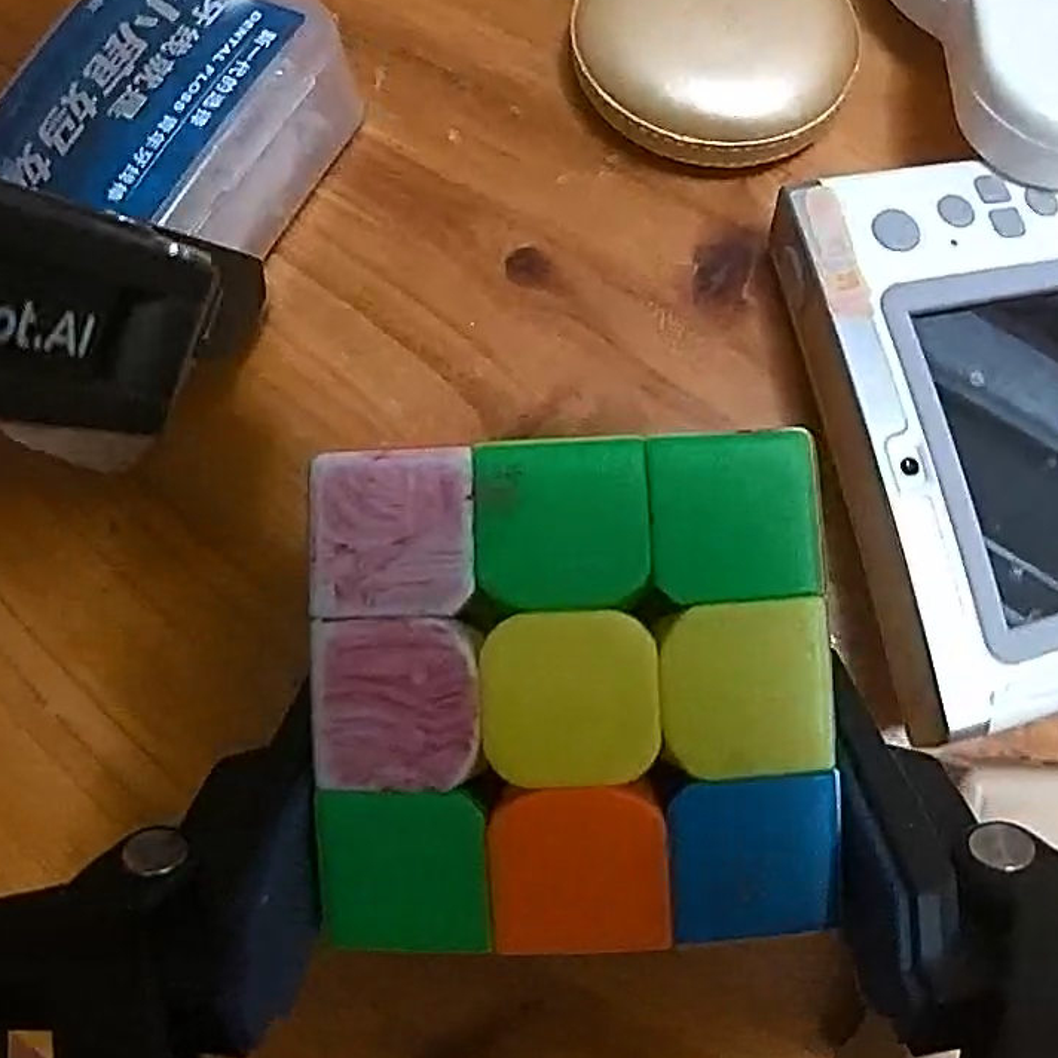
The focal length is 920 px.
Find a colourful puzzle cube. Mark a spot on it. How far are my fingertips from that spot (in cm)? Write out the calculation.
Where the fingertips would meet: pixel (589, 687), depth ≈ 12.9 cm
Colourful puzzle cube: pixel (569, 678), depth ≈ 8.6 cm
Forward = object depth - fingertip depth = 8.6 - 12.9 = -4.3 cm
Right of the fingertips ≈ -0.2 cm
Down from the fingertips ≈ -1.3 cm
Straight-line distance = sqrt(forward^2 + right^2 + down^2) = sqrt((-4.3)^2 + (-0.2)^2 + (-1.3)^2) = 4.5 cm
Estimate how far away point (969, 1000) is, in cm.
6.0
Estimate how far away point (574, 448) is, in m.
0.090
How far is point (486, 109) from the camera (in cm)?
16.2
